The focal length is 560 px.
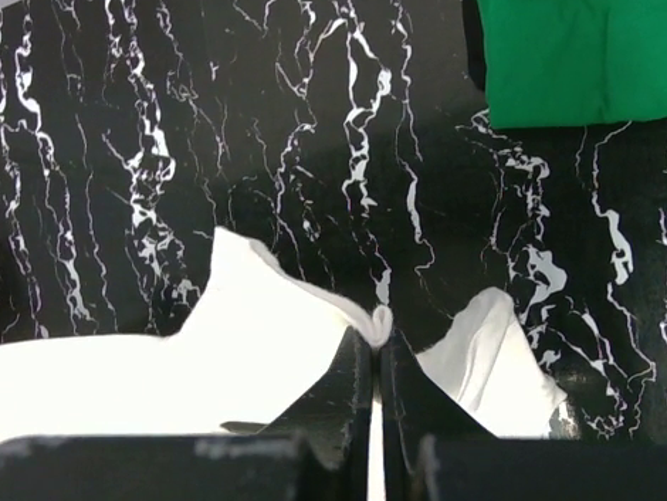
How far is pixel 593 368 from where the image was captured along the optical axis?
1.256ft

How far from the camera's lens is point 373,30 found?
1.460 feet

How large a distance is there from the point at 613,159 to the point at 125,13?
45.2 cm

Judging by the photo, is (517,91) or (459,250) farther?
(459,250)

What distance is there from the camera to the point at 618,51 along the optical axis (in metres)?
0.33

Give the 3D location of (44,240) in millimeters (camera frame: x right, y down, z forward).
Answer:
(-291, -10, 587)

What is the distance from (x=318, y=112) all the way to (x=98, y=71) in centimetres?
23.8

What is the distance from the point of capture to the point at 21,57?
595 millimetres

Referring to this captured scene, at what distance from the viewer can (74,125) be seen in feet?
1.87

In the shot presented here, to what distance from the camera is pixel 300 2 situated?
0.47 meters

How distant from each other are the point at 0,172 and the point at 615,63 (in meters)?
0.59

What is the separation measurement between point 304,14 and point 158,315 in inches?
11.76

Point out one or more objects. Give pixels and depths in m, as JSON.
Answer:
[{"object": "folded green t-shirt", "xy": [633, 14], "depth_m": 0.321}]

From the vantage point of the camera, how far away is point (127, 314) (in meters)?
0.55

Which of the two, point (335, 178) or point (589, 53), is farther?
point (335, 178)

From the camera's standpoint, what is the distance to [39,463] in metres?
0.04

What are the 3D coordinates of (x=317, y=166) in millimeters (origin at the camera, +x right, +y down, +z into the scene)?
(-13, -69, 467)
